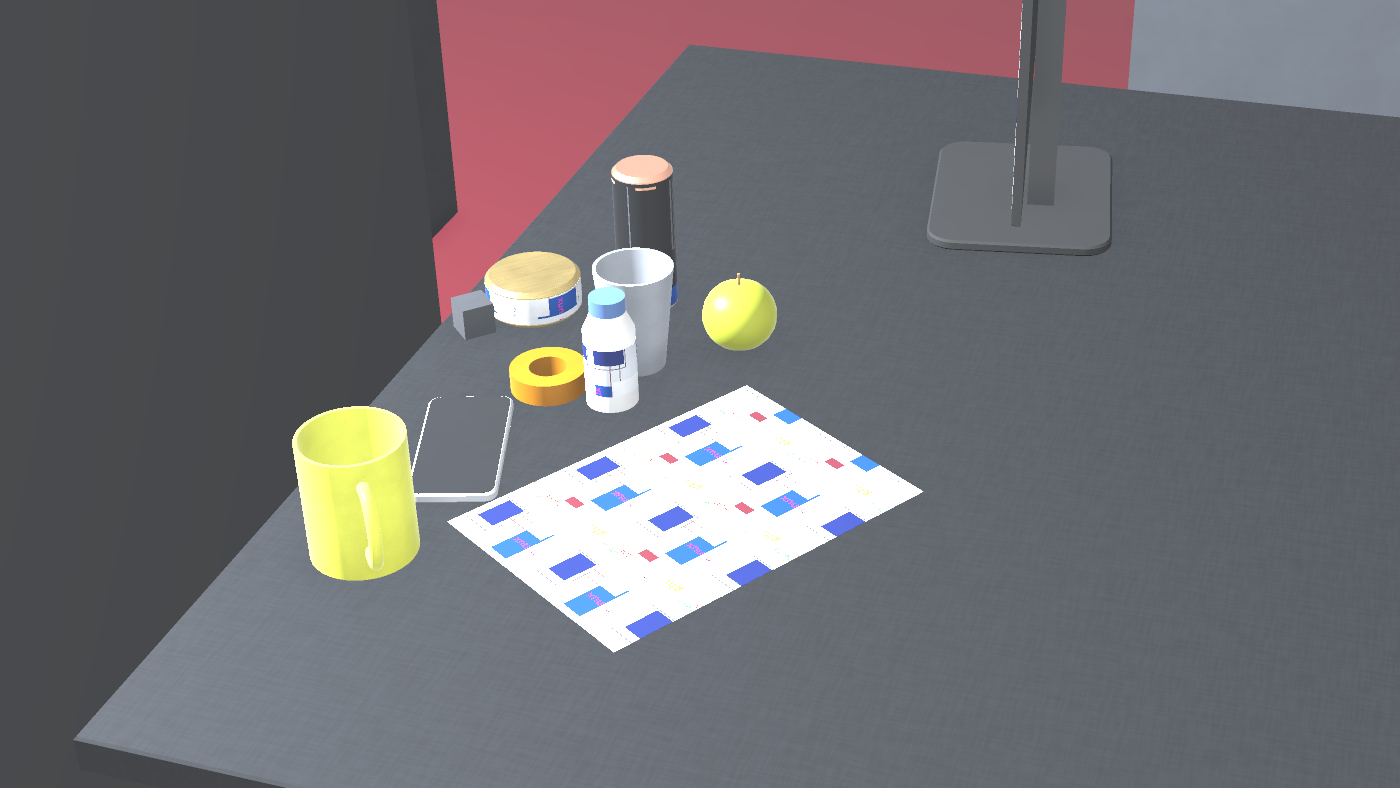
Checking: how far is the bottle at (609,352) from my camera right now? 1.7 m
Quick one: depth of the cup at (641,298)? 1.7 m
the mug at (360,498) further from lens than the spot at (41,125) no
